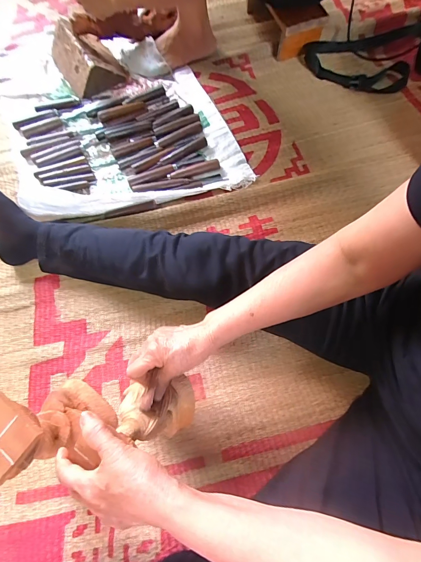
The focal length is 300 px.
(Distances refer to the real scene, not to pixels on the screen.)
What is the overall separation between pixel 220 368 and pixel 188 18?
2.439 feet

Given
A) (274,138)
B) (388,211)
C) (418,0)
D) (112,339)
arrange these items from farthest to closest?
(418,0)
(274,138)
(112,339)
(388,211)

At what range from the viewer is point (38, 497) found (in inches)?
18.13

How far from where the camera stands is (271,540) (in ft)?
0.805

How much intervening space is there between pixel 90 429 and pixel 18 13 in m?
1.088

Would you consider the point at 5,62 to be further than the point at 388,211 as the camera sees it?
Yes

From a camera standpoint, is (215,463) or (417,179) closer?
(417,179)

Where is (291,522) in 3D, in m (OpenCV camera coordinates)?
(0.070, 0.208, 0.258)

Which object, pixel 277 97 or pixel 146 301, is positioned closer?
pixel 146 301

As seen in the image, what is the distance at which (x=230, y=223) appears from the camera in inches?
24.04

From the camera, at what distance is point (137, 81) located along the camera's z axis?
0.732 m

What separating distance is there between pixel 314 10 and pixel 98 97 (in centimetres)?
52.5

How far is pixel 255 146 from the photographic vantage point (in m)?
0.670

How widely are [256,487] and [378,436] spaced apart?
0.194 m

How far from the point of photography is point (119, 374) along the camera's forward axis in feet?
1.696

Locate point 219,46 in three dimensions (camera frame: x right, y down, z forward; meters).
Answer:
(0.024, -0.595, 0.761)

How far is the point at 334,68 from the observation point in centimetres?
72.4

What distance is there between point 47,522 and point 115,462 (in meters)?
0.288

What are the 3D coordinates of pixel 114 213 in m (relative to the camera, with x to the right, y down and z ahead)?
(-0.196, -0.136, 0.608)

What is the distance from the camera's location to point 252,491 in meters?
0.448

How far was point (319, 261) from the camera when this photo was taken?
1.150ft

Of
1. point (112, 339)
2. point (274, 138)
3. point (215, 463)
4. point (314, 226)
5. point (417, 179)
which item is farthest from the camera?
point (274, 138)

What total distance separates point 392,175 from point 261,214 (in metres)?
0.291
